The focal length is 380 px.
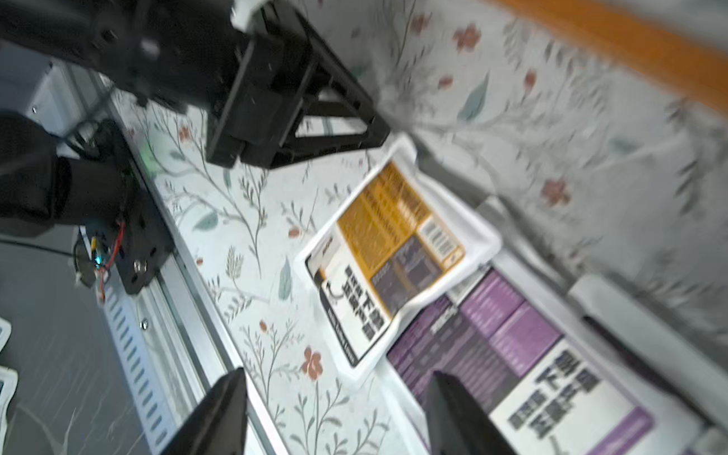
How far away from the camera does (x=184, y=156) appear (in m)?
0.35

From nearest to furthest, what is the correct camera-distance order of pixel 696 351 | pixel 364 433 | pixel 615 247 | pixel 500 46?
pixel 696 351 → pixel 615 247 → pixel 500 46 → pixel 364 433

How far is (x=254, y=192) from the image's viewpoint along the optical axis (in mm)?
305

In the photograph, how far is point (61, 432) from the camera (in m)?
0.40

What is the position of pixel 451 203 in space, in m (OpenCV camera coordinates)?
(0.047, -0.013, 0.208)

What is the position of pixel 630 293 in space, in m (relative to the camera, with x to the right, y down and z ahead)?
(0.127, 0.028, 0.194)

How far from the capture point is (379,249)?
0.733 ft

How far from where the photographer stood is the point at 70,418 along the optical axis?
1.310 feet

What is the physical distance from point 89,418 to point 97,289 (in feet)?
0.38

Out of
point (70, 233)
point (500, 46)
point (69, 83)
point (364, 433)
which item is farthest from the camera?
point (69, 83)

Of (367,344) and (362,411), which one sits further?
(362,411)

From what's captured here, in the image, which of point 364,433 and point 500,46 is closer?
point 500,46

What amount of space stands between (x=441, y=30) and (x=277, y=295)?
0.692ft

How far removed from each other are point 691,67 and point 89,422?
1.740ft

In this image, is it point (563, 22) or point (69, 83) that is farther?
point (69, 83)

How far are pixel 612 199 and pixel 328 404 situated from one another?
8.05 inches

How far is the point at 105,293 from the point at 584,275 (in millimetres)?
428

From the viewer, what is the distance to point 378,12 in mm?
262

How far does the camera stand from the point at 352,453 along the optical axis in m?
0.25

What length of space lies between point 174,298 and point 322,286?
177mm

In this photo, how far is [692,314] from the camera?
0.18m

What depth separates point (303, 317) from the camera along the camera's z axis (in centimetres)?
27.6

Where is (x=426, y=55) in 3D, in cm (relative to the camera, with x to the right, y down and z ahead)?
(4.1, -10.8, 24.3)
